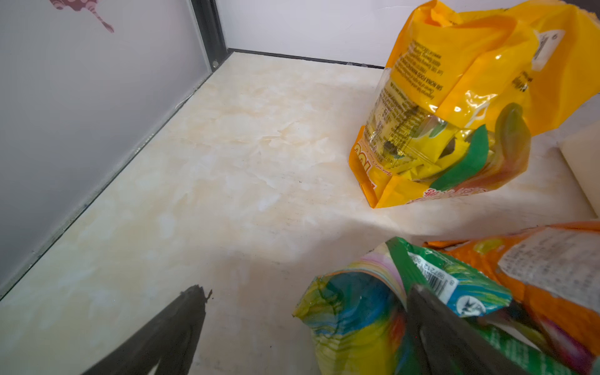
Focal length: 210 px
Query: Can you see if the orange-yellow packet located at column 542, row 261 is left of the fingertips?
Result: no
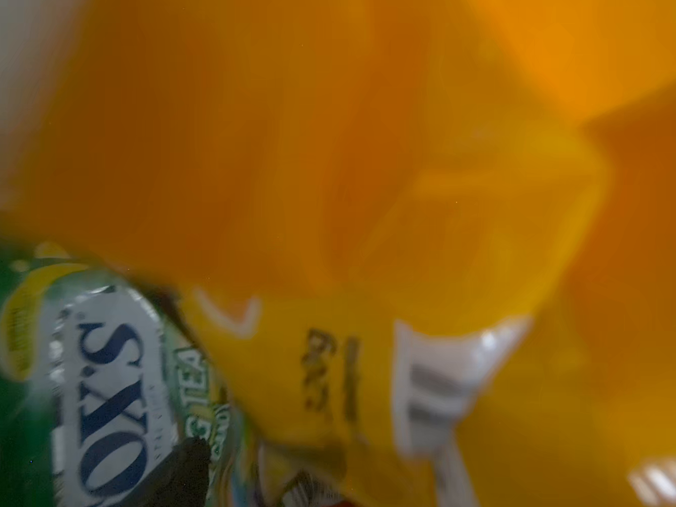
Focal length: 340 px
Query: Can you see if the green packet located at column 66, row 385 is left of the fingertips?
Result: yes
